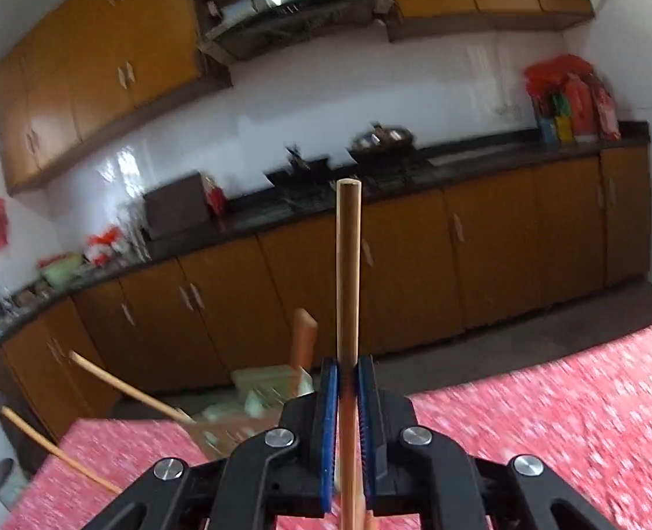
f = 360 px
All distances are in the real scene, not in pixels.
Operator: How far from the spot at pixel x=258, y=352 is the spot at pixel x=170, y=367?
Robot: 19.9 inches.
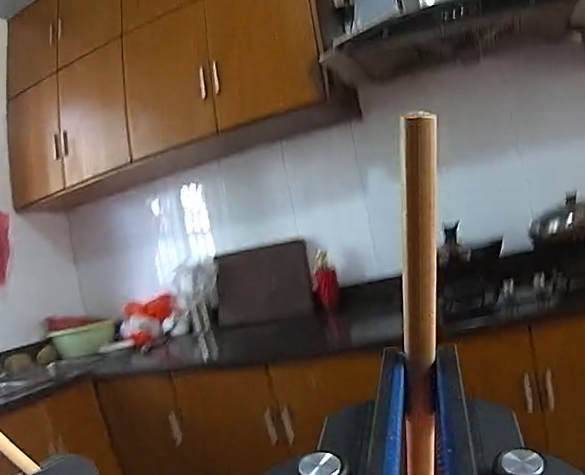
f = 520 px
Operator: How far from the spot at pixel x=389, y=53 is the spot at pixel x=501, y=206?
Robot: 26.9 inches.
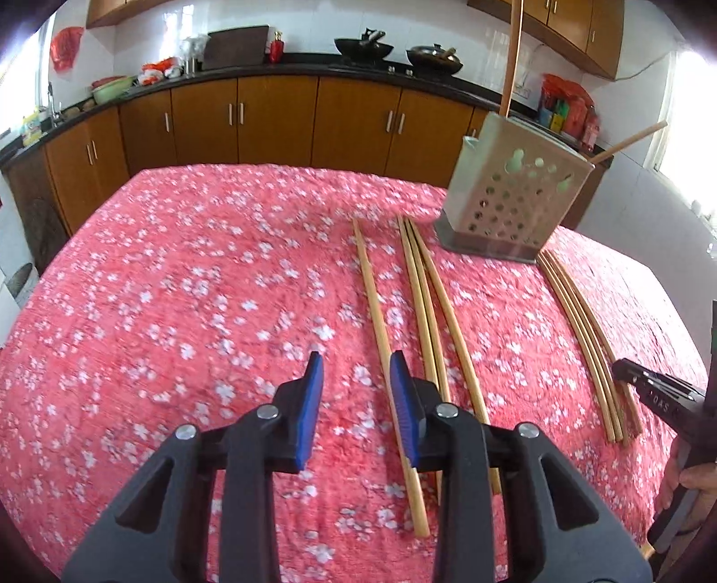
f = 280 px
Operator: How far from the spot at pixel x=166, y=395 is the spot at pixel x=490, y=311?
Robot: 9.8 inches.
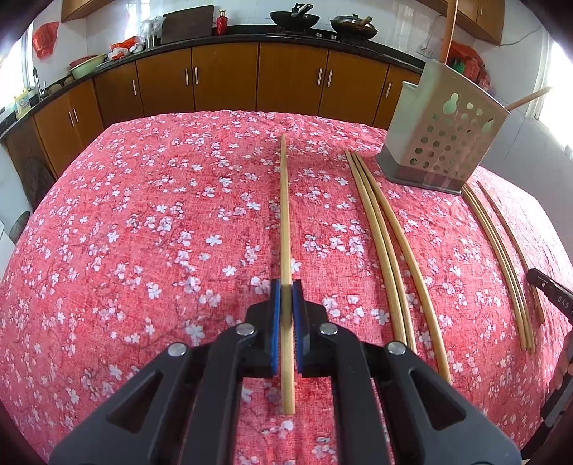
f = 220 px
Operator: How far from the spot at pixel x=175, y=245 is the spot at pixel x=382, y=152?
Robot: 9.5 inches.
